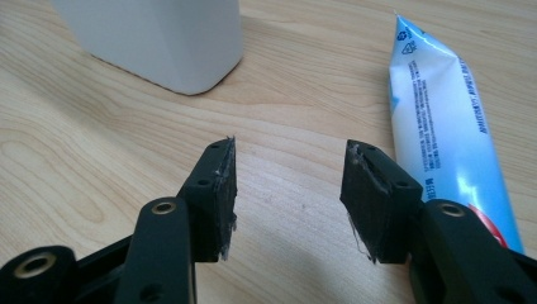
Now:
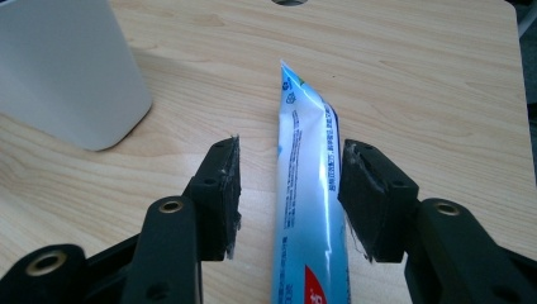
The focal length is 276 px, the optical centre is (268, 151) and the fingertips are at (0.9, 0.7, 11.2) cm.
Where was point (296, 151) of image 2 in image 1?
[424, 98]
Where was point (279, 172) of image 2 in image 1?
[397, 123]
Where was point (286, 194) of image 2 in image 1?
[420, 138]
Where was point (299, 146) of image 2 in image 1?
[426, 93]
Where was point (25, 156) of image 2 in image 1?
[118, 96]
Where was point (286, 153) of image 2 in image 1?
[408, 102]
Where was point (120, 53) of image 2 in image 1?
out of view
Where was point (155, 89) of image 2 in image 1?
[242, 43]
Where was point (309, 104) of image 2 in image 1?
[435, 52]
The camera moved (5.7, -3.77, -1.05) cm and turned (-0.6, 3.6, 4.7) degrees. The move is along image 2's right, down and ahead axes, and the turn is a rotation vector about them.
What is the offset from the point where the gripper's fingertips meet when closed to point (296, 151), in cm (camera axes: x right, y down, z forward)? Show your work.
In image 1: (424, 98)
Lens distortion: small
Without the rotation = (424, 98) rotated by (0.6, -3.6, -4.7) degrees = (397, 85)
Disparity in x = 397 - 296 = 101 px
Pixels from centre = 397 - 268 = 129 px
Depth = (focal length * move right - pixels from centre * move ahead) / disparity = (276 * 5.7 - 129 * (-1.05)) / 101 = (1573.2 - (-135.45)) / 101 = 1708.65 / 101 = 16.9 cm
Right of the camera = (x - centre x) * depth / focal length = (296 - 268) * 16.9 / 276 = 1.7 cm
Down from the camera = (y - centre y) * depth / focal length = (151 - 151) * 16.9 / 276 = 0.0 cm
Offset = (right, down, depth) - fingertips = (1.7, 0.0, 16.9) - (0.9, 0.7, 11.2) = (0.8, -0.7, 5.7) cm
Between the fingers? no
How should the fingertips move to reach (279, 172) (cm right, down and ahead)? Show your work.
In image 1: (397, 123)
Lens distortion: small
Without the rotation = (397, 123) rotated by (0.6, -3.6, -4.7) degrees = (374, 111)
Disparity in x = 374 - 279 = 95 px
Pixels from centre = 374 - 268 = 106 px
Depth = (focal length * move right - pixels from centre * move ahead) / disparity = (276 * 5.7 - 106 * (-1.05)) / 95 = (1573.2 - (-111.3)) / 95 = 1684.5 / 95 = 17.7 cm
Right of the camera = (x - centre x) * depth / focal length = (279 - 268) * 17.7 / 276 = 0.7 cm
Down from the camera = (y - centre y) * depth / focal length = (172 - 151) * 17.7 / 276 = 1.3 cm
Offset = (right, down, depth) - fingertips = (0.7, 1.3, 17.7) - (0.9, 0.7, 11.2) = (-0.2, 0.6, 6.5) cm
Between the fingers? no
